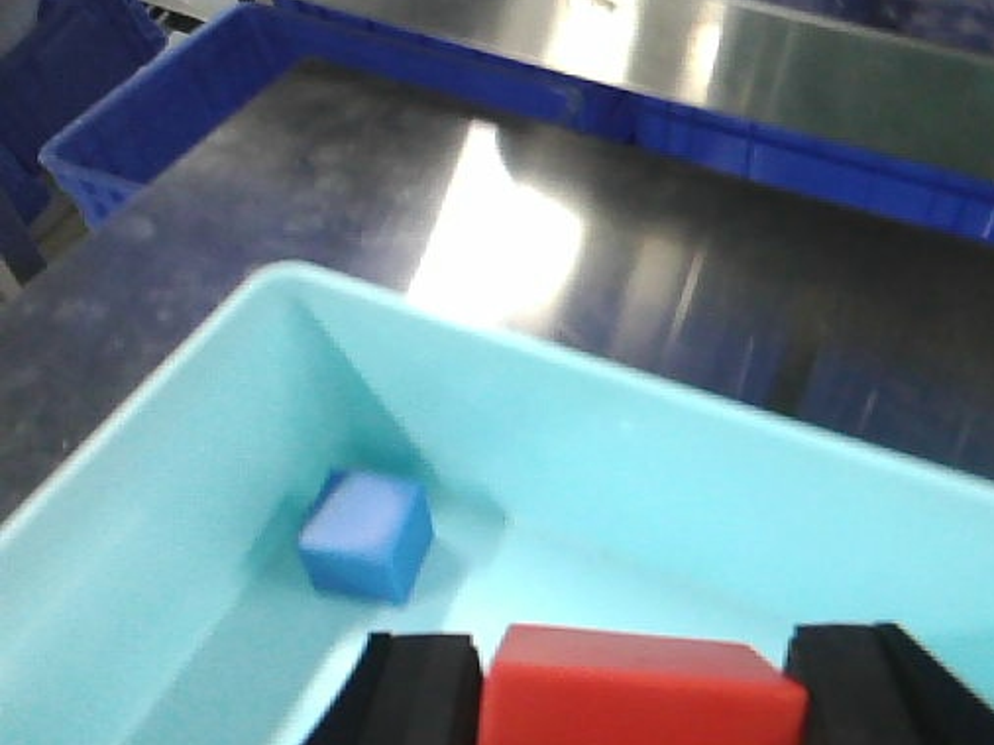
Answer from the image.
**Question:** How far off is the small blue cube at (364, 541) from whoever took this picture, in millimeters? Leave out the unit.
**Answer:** 338

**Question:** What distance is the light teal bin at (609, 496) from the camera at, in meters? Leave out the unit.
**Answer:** 0.347

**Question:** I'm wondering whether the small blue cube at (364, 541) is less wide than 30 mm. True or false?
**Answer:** false

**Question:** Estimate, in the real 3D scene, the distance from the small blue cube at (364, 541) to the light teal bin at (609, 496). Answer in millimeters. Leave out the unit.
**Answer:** 87

